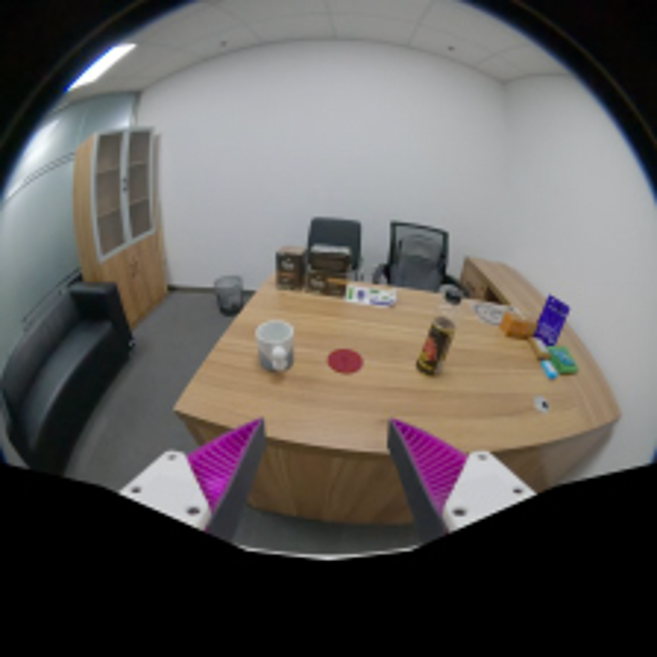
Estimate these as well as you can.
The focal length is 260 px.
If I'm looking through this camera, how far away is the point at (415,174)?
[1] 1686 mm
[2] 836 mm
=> [1]
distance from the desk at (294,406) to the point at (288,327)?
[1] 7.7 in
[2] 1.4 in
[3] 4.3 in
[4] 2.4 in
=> [1]
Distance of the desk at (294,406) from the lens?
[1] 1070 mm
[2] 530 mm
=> [2]
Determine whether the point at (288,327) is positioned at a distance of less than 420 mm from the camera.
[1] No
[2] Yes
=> [1]
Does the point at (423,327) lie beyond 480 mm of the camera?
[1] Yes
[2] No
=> [1]
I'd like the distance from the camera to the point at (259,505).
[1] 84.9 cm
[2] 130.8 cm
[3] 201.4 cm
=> [1]
